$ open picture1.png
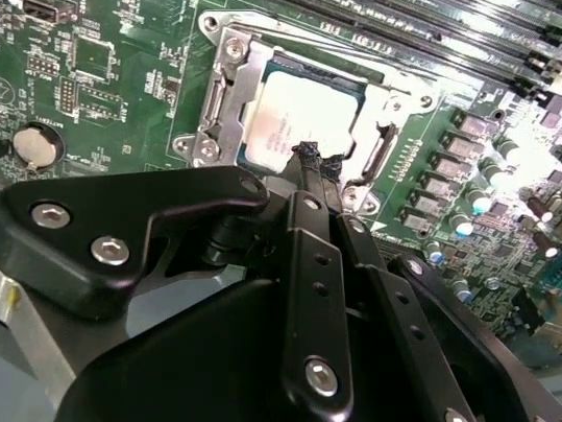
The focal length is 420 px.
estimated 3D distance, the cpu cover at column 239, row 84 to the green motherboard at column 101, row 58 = 61 mm
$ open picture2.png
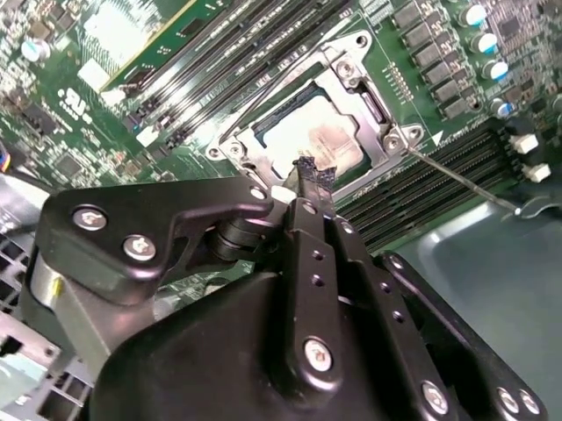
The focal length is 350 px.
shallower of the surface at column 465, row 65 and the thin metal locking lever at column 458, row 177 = The surface at column 465, row 65
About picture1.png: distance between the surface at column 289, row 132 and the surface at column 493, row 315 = 162 mm
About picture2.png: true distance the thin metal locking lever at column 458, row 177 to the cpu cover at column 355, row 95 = 76 mm
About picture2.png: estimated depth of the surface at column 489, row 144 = 184 mm
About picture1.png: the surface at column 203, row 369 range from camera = 65 mm
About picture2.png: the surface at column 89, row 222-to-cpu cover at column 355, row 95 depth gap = 98 mm
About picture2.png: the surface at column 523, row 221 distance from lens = 185 mm
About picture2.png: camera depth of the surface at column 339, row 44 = 163 mm
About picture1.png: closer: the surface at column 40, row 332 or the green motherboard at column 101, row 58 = The surface at column 40, row 332
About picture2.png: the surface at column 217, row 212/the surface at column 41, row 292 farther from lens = The surface at column 217, row 212
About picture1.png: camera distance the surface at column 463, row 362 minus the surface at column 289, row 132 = -79 mm
